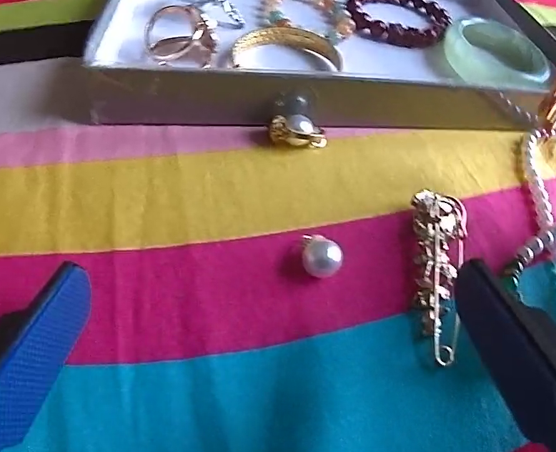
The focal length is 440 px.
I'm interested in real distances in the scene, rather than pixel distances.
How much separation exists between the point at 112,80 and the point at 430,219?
0.14m

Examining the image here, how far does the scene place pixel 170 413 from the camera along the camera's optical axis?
0.411 ft

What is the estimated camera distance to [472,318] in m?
0.10

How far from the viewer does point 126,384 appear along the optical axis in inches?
5.04

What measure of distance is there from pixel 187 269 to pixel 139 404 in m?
0.05

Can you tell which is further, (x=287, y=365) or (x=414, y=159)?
(x=414, y=159)

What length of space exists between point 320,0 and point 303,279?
21.2 centimetres

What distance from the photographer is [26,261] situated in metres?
0.15

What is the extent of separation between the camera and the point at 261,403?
0.13 metres

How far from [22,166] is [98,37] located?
0.234 ft

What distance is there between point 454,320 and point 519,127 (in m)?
0.13

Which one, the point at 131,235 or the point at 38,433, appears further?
the point at 131,235

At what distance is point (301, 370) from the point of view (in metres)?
0.14

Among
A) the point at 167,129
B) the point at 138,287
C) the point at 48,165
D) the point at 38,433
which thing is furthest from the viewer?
the point at 167,129

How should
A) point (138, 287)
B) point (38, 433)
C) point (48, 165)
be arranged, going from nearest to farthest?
1. point (38, 433)
2. point (138, 287)
3. point (48, 165)

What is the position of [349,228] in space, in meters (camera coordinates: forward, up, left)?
(0.174, -0.001, -0.028)

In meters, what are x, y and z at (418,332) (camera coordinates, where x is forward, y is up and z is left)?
(0.150, -0.040, -0.050)

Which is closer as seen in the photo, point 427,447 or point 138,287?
point 427,447

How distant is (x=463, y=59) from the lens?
23.6cm

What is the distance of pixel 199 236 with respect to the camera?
6.45 inches

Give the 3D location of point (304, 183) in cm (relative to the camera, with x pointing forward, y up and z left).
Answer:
(18.6, 1.8, -1.1)

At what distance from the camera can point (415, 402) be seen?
0.14 m
